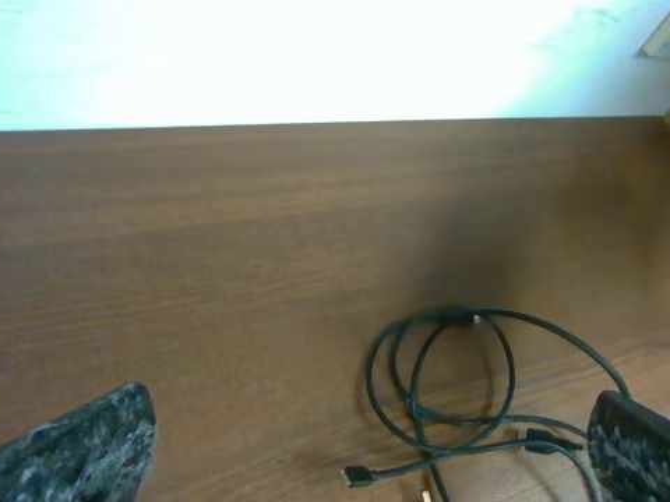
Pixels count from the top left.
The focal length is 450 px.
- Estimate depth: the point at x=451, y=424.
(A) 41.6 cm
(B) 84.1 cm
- A
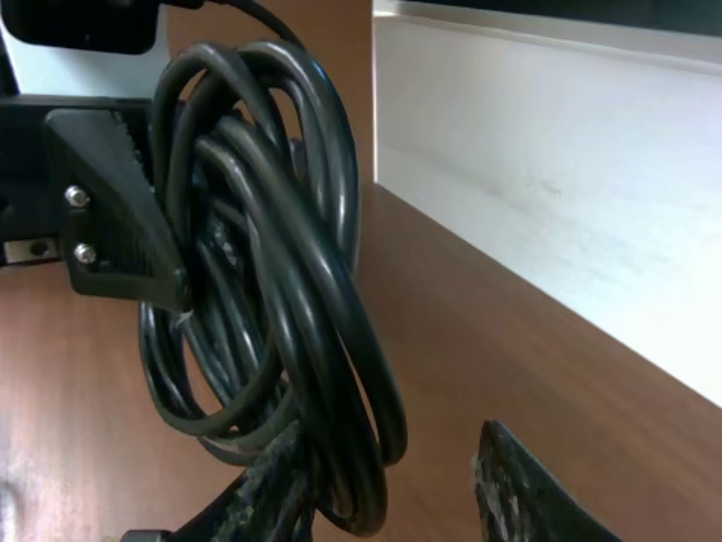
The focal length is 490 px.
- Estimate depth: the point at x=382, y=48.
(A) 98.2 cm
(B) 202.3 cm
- A
